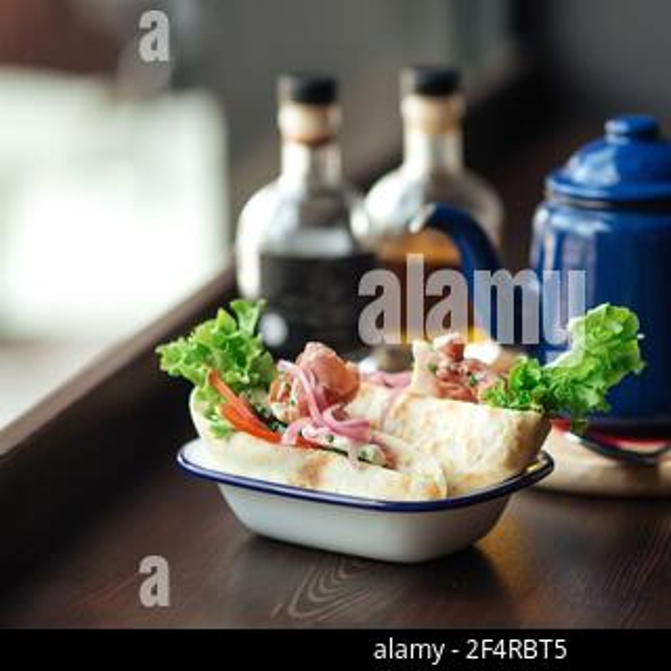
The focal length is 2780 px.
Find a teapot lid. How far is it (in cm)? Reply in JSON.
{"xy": [634, 166], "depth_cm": 150.6}
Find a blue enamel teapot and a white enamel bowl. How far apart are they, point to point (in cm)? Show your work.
Blue enamel teapot: at (653, 271), depth ≈ 150.0 cm
White enamel bowl: at (365, 516), depth ≈ 136.2 cm
Gap in the image plane ≈ 19.4 cm
Depth gap = 150.0 - 136.2 = 13.8 cm
Total distance = √(gap in the image plane² + depth gap²) = √(19.4² + 13.8²) = 23.8 cm
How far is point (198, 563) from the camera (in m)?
1.40
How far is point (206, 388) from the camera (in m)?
1.38
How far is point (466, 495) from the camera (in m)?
1.35
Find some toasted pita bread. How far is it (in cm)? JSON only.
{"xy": [321, 466], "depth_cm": 135.8}
